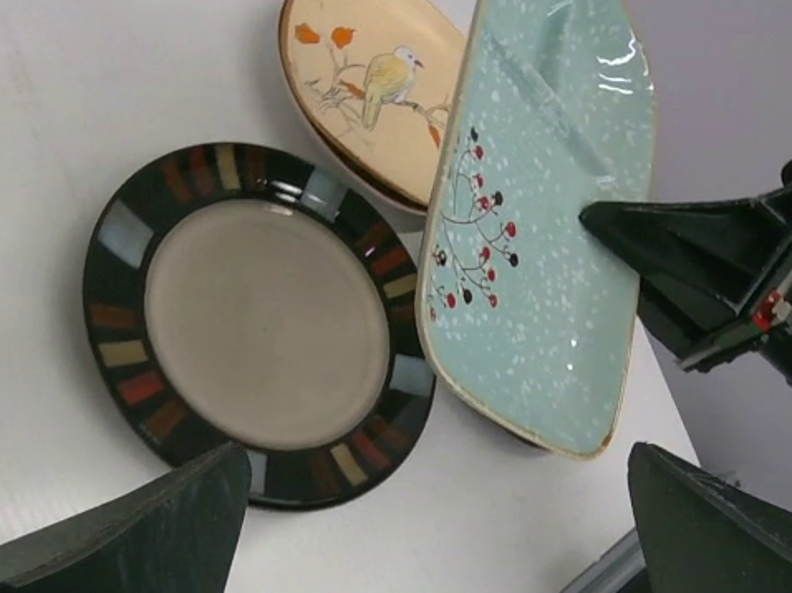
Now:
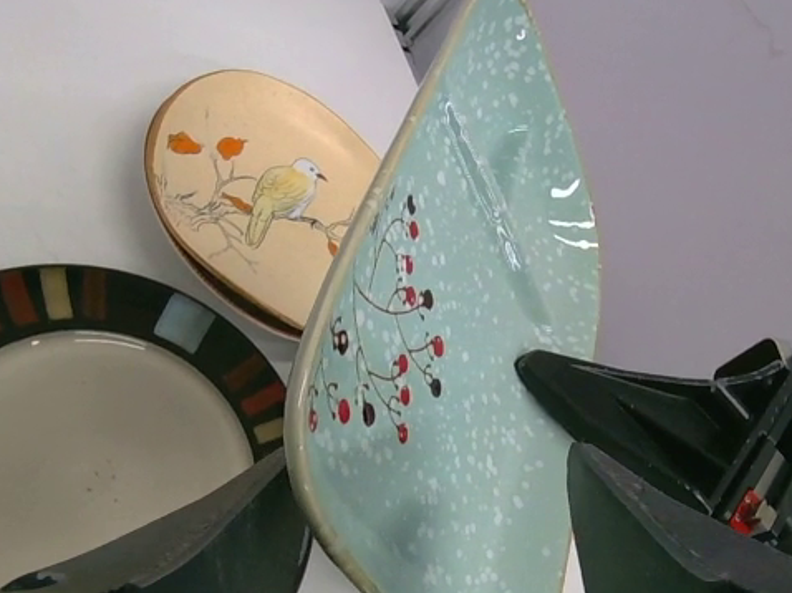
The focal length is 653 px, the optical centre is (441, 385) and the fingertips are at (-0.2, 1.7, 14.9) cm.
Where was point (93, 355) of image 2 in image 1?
[258, 220]
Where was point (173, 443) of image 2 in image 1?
[323, 296]
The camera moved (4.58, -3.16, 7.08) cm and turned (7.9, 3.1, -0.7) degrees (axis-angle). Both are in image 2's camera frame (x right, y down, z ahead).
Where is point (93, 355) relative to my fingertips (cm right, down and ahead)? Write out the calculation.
In image 1: (258, 220)
Lens distortion: small
With the camera's turn undone = (258, 220) rotated by (-7.9, -3.1, 0.7) degrees = (226, 309)
Shift in x = 226 - 93 = 133 px
Pixels from centre = 226 - 441 = -215 px
Depth = (focal length * move right - pixels from centre * move ahead) / shift = (653 * 4.58 - (-215) * 7.08) / 133 = (2990.74 - (-1522.2)) / 133 = 4512.94 / 133 = 33.9 cm
Right of the camera = (x - centre x) * depth / focal length = (93 - 441) * 33.9 / 653 = -18.1 cm
Down from the camera = (y - centre y) * depth / focal length = (355 - 385) * 33.9 / 653 = -1.6 cm
Offset = (right, down, depth) - fingertips = (-18.1, -1.6, 33.9) - (-0.2, 1.7, 14.9) = (-17.9, -3.3, 19.0) cm
Between the fingers? no
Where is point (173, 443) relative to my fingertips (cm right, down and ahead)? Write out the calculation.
In image 1: (323, 296)
Lens distortion: small
With the camera's turn undone = (323, 296) rotated by (-7.9, -3.1, 0.7) degrees = (288, 384)
Shift in x = 288 - 173 = 115 px
Pixels from centre = 288 - 441 = -153 px
Depth = (focal length * move right - pixels from centre * move ahead) / shift = (653 * 4.58 - (-153) * 7.08) / 115 = (2990.74 - (-1083.24)) / 115 = 4073.98 / 115 = 35.4 cm
Right of the camera = (x - centre x) * depth / focal length = (173 - 441) * 35.4 / 653 = -14.5 cm
Down from the camera = (y - centre y) * depth / focal length = (443 - 385) * 35.4 / 653 = 3.1 cm
Offset = (right, down, depth) - fingertips = (-14.5, 3.1, 35.4) - (-0.2, 1.7, 14.9) = (-14.3, 1.4, 20.5) cm
Between the fingers? no
